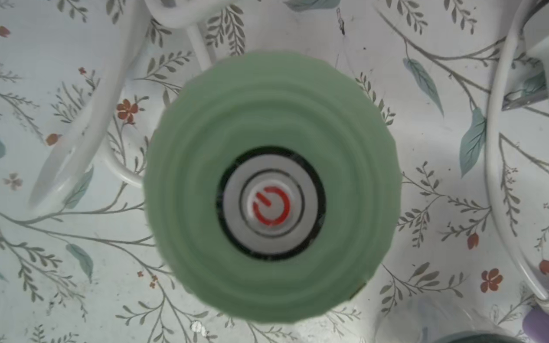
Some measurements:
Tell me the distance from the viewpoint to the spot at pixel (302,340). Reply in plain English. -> It's roughly 0.192 m from the lens.
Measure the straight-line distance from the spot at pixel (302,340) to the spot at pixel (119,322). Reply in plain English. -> 0.129 m or so.
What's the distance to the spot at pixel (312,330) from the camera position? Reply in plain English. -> About 0.191 m.
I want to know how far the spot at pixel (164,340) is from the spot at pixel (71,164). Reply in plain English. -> Roughly 0.125 m in a straight line.
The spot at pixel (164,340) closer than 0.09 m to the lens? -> No.
